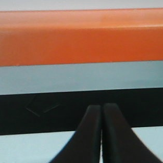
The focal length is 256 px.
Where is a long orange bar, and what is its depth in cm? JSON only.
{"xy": [108, 37], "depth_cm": 13.8}
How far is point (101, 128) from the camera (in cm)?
9.6
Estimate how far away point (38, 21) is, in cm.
13.9
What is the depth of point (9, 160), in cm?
19.1
